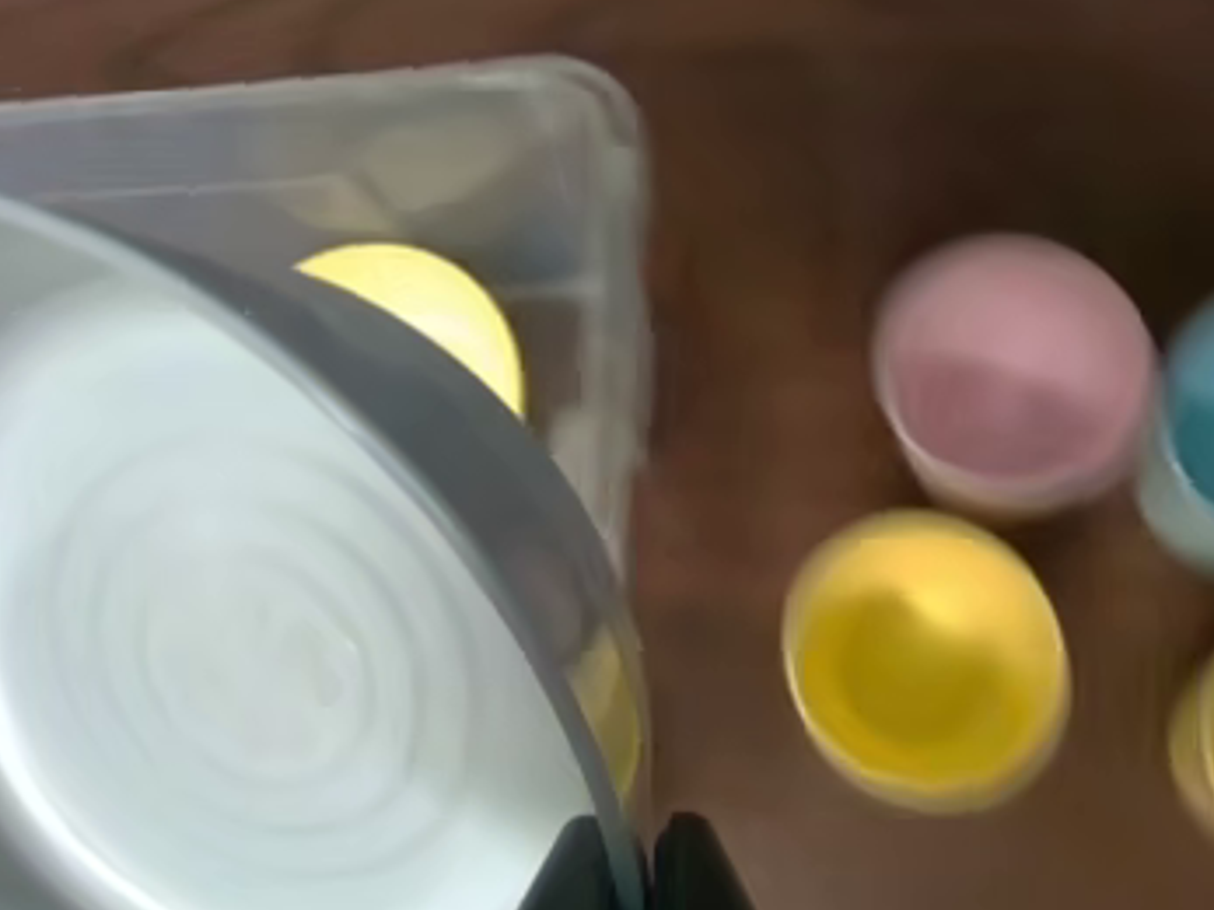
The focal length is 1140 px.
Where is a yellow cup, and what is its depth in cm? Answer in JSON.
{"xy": [928, 673], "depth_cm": 35.6}
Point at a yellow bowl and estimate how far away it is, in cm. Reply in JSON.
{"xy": [393, 274], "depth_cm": 39.8}
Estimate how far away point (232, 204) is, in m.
0.391
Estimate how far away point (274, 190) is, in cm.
38.3
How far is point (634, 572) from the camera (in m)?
0.421
